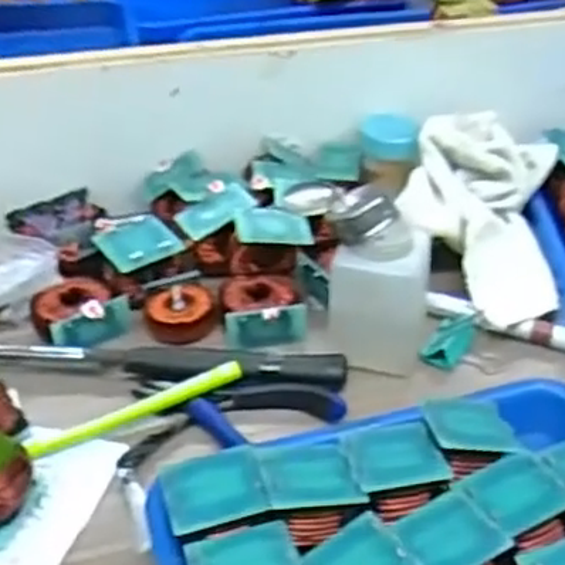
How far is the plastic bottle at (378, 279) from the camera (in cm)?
55.6
